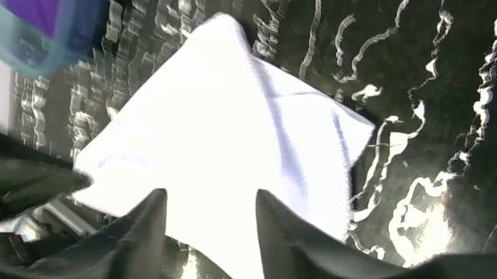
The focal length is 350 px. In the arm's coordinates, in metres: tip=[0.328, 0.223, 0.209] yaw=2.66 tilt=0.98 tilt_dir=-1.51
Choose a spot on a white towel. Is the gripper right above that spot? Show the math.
White towel: at (222, 127)
Spot straight below the gripper: (350, 159)
Error right in the picture ≈ -0.133 m
Error up in the picture ≈ 0.028 m
Picture right, in the arm's axes = (cos(yaw), sin(yaw)) = (cos(2.66), sin(2.66)) = (-0.886, 0.463)
Picture up, in the arm's axes = (-sin(yaw), cos(yaw)) = (-0.463, -0.886)
Move = error right * picture right + error up * picture up = -0.133 * (-0.886, 0.463) + 0.028 * (-0.463, -0.886) = (0.105, -0.086) m
Target = tip + move = (0.328, 0.223) + (0.105, -0.086) = (0.433, 0.137) m
Distance to move = sqrt(0.105^2 + (-0.086)^2) = 0.136 m
Lined up (within 0.02 m)? 0.136 >= 0.02, so no
